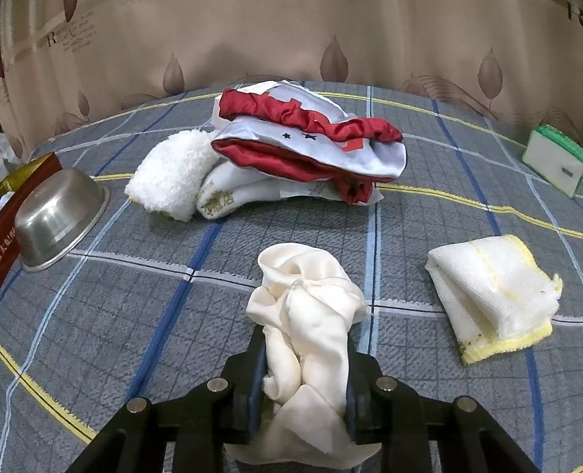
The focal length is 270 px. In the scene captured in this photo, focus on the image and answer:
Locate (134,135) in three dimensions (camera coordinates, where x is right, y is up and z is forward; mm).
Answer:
(-234, 158, 337)

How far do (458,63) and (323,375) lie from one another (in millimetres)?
483

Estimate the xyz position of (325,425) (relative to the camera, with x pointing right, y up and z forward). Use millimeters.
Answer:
(10, -59, 70)

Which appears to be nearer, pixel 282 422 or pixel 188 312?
pixel 282 422

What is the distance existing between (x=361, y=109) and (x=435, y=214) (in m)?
0.221

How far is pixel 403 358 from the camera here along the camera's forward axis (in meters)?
0.112

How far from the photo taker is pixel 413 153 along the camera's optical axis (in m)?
0.252

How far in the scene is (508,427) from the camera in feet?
0.244

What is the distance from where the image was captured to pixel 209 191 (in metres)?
0.170

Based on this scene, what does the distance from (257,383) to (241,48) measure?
1.542 ft

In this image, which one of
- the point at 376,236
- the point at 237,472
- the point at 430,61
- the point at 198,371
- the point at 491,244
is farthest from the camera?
the point at 430,61

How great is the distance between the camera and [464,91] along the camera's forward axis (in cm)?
34.3

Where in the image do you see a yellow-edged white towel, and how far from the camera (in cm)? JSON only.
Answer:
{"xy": [496, 292], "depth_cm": 10.6}

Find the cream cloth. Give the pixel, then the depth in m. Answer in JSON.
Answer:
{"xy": [307, 318], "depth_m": 0.091}

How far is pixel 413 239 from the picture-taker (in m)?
0.169

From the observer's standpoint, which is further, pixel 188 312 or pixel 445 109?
pixel 445 109

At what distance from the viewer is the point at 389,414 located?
0.060 meters

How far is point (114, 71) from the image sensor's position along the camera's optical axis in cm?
39.8

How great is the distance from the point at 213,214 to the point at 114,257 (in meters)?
0.082
